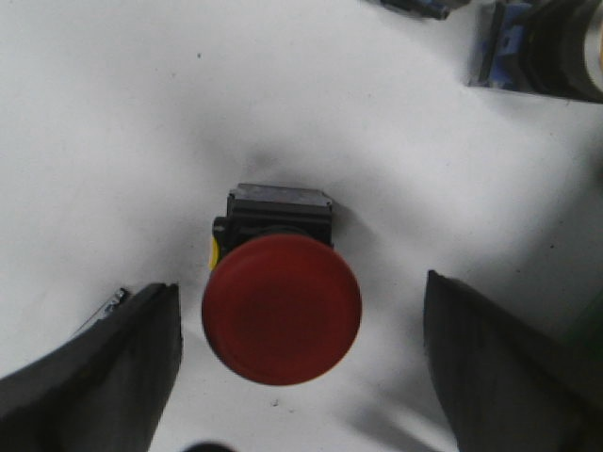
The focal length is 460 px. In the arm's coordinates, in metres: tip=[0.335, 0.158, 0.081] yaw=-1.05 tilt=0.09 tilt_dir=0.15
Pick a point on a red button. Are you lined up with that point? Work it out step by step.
Red button: at (281, 311)
Going straight down, the gripper lands at: (300, 339)
Offset right in the picture ~ -0.005 m
Offset up in the picture ~ 0.011 m
Picture right, in the arm's axes = (cos(yaw), sin(yaw)) = (cos(-1.05), sin(-1.05)) = (0.498, -0.867)
Picture up, in the arm's axes = (-sin(yaw), cos(yaw)) = (0.867, 0.498)
Move = offset right * picture right + offset up * picture up = -0.005 * (0.498, -0.867) + 0.011 * (0.867, 0.498) = (0.007, 0.010) m
New position = tip + move = (0.335, 0.158) + (0.007, 0.010) = (0.342, 0.168) m
Length of the move = sqrt(0.007**2 + 0.010**2) = 0.012 m
Lined up (within 0.02 m)? 0.012 < 0.02, so yes
